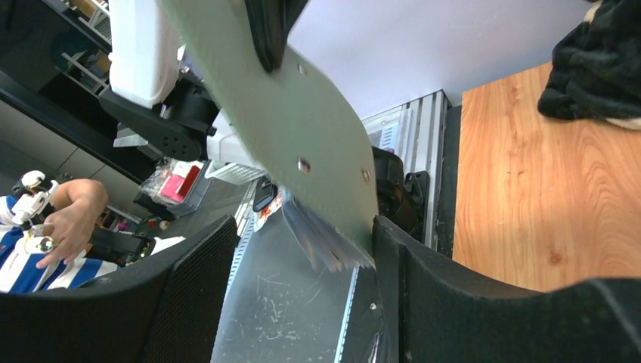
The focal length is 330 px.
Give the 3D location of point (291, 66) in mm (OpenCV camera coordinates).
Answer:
(-12, -51, 145)

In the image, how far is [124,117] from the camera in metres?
0.374

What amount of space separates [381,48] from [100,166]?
4070 millimetres

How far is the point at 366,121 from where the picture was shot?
0.761 meters

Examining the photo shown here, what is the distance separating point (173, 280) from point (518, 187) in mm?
463

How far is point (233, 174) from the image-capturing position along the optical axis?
37.55 inches

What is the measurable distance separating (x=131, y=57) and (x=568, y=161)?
52.1 centimetres

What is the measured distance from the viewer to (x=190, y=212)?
3561 mm

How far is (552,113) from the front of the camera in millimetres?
443

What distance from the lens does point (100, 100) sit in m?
0.361

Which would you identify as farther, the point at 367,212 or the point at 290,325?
the point at 290,325

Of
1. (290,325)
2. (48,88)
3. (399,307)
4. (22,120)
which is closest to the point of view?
(399,307)

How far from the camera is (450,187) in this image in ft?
1.697

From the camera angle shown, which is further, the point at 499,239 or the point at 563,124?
the point at 563,124

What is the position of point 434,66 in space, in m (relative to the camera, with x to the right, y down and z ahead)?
(0.223, -0.216, 0.619)

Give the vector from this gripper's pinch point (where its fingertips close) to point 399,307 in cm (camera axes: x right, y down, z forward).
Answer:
(3.1, 2.0, -4.8)

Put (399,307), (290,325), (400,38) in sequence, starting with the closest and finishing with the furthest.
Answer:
(399,307) → (290,325) → (400,38)

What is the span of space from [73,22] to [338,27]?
14.220 ft

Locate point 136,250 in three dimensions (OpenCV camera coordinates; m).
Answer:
(-0.510, 0.201, 0.911)

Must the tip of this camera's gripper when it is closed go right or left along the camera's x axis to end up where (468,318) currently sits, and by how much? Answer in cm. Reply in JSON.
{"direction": "right", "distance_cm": 3.2}

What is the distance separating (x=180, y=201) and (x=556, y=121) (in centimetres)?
344.9

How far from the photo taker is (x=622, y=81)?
35.7 cm

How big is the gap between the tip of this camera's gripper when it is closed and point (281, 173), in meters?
0.043

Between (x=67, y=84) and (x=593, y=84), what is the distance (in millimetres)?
4926

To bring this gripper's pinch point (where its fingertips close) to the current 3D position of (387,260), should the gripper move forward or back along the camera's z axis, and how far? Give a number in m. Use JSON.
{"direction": "back", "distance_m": 0.032}

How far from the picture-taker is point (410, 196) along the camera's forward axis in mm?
477
